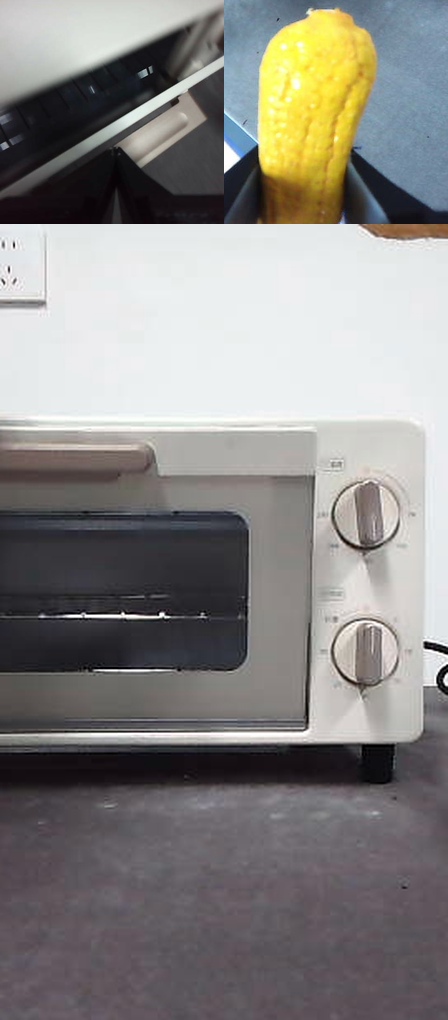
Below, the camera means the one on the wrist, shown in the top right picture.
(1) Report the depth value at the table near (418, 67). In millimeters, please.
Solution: 361 millimeters
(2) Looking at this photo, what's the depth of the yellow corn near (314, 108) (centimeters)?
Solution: 9.1 centimeters
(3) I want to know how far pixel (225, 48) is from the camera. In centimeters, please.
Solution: 45.7 centimeters
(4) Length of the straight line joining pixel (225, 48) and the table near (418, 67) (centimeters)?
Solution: 28.7 centimeters
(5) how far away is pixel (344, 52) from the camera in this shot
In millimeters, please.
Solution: 90 millimeters
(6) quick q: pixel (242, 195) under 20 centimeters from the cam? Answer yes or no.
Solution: Yes
